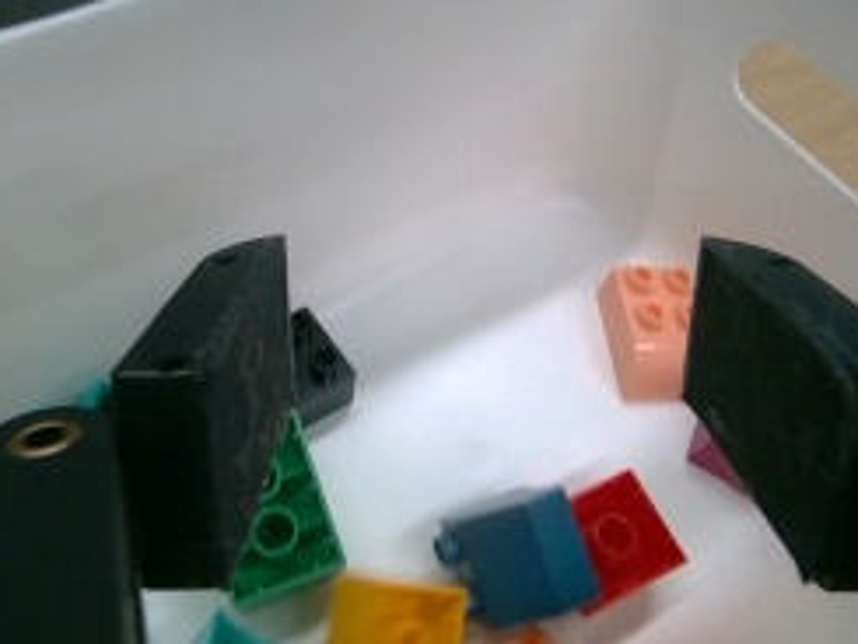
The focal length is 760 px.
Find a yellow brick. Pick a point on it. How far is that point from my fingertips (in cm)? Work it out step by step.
Where the fingertips would meet: at (482, 303), depth ≈ 11.4 cm
Yellow brick: at (393, 628), depth ≈ 19.5 cm
Forward = object depth - fingertip depth = 19.5 - 11.4 = 8.1 cm
Right of the fingertips ≈ -1.6 cm
Down from the fingertips ≈ 8.9 cm
Total distance = √(forward² + right² + down²) = √(8.1² + (-1.6)² + 8.9²) = 12.1 cm
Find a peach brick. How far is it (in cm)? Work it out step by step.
Pixel: (646, 327)
Edges: (646, 264), (646, 400)
Size in the image = 400 - 264 = 136 px
Actual size ≈ 5.1 cm
Depth = focal length · actual size / size in the image = 760 · 5.1 / 136 = 28.5 cm
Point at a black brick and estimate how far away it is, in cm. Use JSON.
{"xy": [323, 365], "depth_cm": 24.7}
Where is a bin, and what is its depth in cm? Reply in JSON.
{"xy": [516, 96], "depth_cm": 26.7}
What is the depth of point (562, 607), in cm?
19.9
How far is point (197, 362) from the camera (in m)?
0.07
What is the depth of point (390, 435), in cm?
25.8
